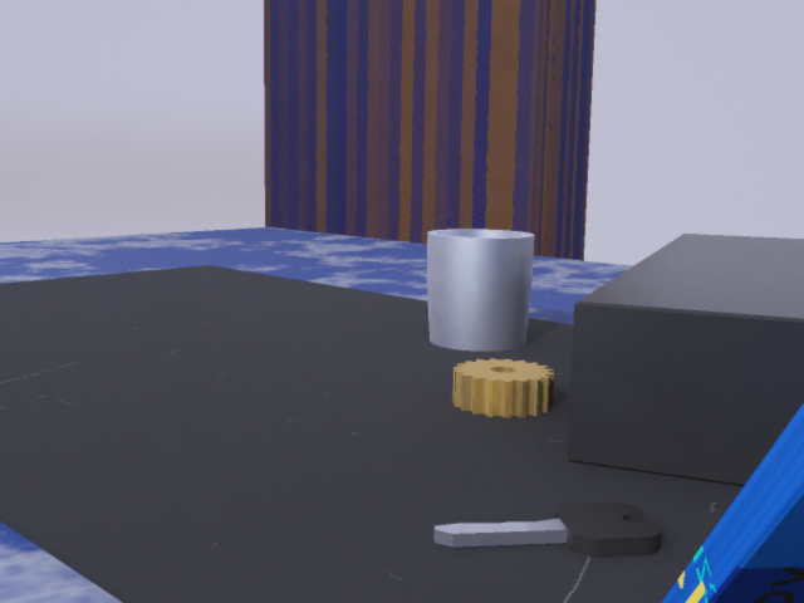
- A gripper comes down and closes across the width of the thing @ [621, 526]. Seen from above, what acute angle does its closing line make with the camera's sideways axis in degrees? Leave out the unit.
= 82
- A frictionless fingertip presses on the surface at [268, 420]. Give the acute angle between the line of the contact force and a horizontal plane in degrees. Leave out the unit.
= 90
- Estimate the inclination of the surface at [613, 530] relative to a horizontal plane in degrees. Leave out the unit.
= 0
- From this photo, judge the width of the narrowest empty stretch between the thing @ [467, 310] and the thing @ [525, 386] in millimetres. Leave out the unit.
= 60
